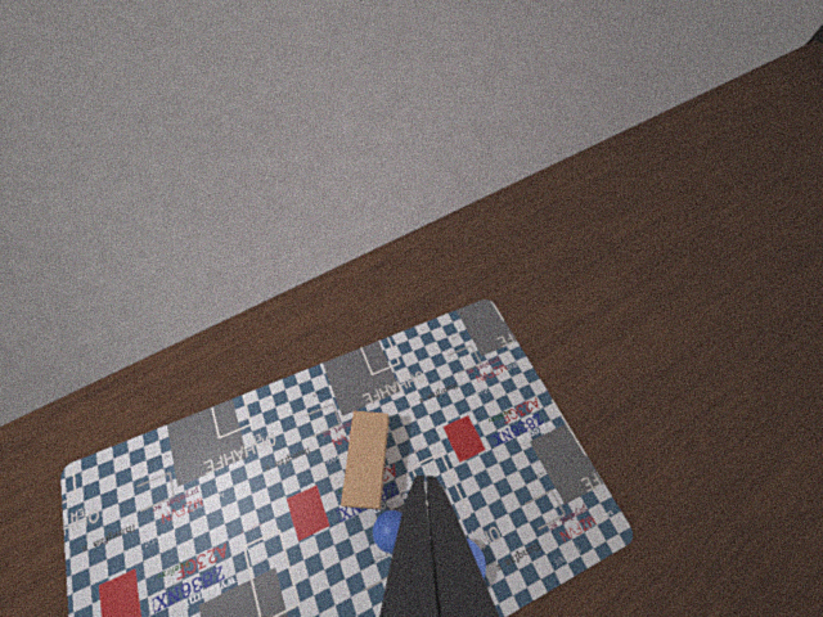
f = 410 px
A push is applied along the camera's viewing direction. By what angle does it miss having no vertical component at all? About 62 degrees
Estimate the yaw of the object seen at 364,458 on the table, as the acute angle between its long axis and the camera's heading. About 1 degree
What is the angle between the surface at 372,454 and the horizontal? About 0 degrees
